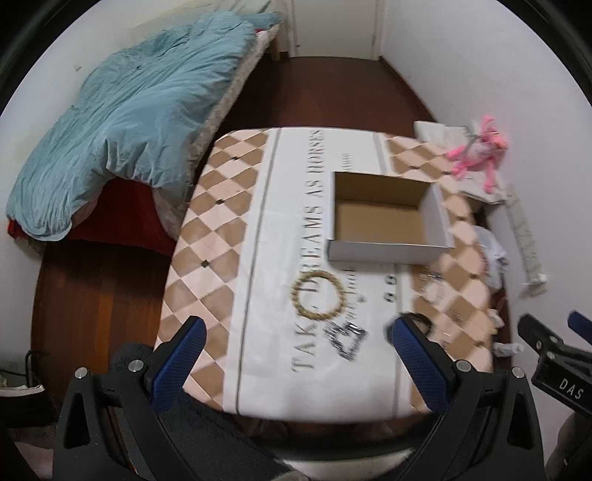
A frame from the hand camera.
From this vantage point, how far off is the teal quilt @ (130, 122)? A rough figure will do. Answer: The estimated depth of the teal quilt @ (130, 122) from the camera is 327 mm.
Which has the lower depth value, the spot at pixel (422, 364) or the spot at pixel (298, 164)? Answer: Looking at the spot at pixel (422, 364) and the spot at pixel (298, 164), the camera sits closer to the spot at pixel (422, 364).
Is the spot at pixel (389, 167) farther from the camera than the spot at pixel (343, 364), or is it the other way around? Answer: Ranking the spot at pixel (389, 167) and the spot at pixel (343, 364) by depth, the farther comes out as the spot at pixel (389, 167).
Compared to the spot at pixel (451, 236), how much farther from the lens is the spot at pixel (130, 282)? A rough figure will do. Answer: The front-to-back separation from the spot at pixel (451, 236) back to the spot at pixel (130, 282) is 462 mm.
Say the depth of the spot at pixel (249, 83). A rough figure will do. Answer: As far as I can tell, the spot at pixel (249, 83) is 1461 mm from the camera.
